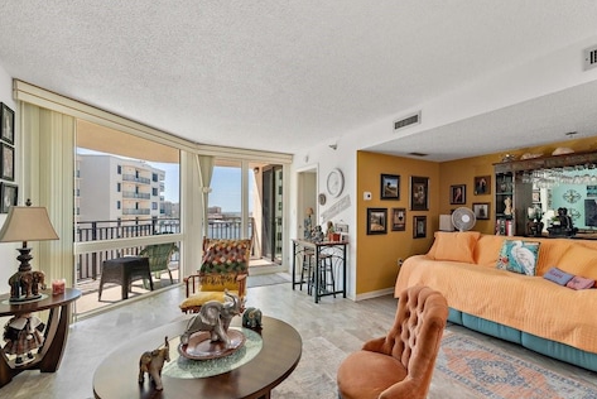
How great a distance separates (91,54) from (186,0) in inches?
47.3

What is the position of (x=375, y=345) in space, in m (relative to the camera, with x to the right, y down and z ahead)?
(0.53, 1.00, 1.88)

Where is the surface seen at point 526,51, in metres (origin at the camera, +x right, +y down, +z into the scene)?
(1.79, -1.14, 2.24)

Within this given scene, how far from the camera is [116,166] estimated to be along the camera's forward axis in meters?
4.38

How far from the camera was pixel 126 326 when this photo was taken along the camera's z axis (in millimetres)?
3497

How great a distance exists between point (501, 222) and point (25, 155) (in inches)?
234

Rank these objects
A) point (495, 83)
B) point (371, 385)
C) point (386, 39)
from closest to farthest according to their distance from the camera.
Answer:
point (371, 385) → point (386, 39) → point (495, 83)

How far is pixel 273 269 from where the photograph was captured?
6.43 m

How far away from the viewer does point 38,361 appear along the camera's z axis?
8.30ft

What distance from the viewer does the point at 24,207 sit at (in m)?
2.56

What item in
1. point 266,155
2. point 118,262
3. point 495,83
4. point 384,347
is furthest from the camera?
point 266,155

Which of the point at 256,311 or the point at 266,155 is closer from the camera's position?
the point at 256,311

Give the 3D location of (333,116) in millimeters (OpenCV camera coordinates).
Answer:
(490, -1059, 3910)

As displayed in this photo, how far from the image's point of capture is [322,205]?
209 inches

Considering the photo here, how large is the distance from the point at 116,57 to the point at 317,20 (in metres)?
1.71

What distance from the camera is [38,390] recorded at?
226 cm

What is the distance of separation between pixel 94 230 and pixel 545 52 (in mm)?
5217

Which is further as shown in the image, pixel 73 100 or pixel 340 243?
pixel 340 243

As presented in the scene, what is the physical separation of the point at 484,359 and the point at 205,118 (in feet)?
13.9

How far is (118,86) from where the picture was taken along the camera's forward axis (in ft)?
10.6

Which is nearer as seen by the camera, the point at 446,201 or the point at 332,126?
the point at 332,126

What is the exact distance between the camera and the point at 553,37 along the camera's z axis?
2.06 metres

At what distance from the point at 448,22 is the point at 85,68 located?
301cm
